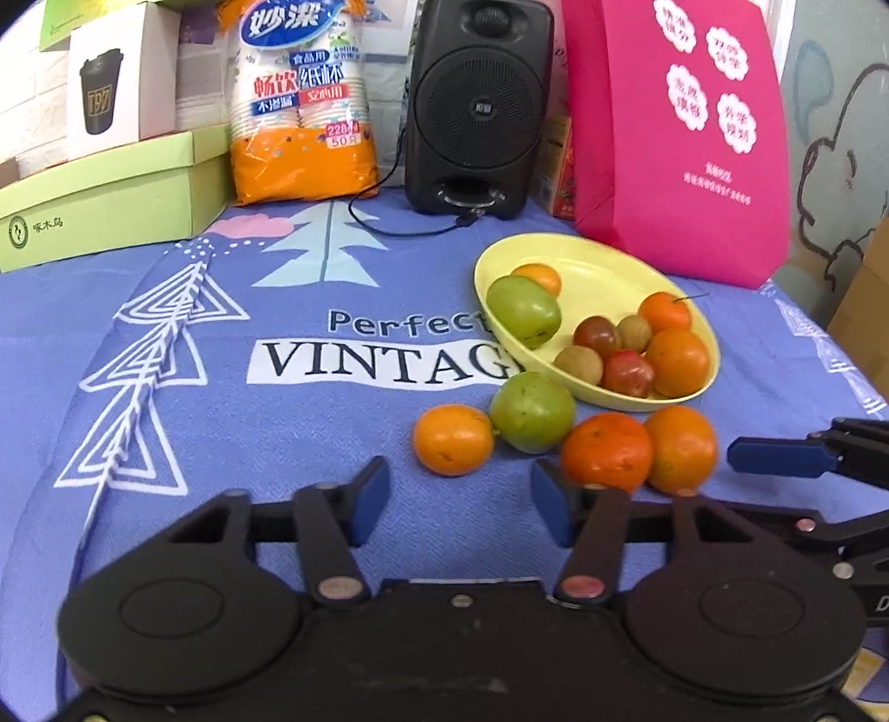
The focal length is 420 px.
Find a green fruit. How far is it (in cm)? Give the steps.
Position in the image: (532, 412)
Edge pixels: (502, 387), (563, 438)
Size in pixels = sqrt((563 - 502)^2 + (438 - 387)^2) = 80 px
True size ≈ 3.5 cm
Distance = focal length * true size / size in pixels = 420 * 3.5 / 80 = 18.4 cm
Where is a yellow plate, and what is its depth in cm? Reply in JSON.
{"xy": [603, 281], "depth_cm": 33.5}
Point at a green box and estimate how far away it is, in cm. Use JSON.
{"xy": [168, 186], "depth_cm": 25.5}
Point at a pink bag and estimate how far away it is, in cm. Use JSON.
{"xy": [677, 111], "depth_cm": 30.2}
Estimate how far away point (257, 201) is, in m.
0.349
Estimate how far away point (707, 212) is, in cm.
34.4
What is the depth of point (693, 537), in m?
0.068
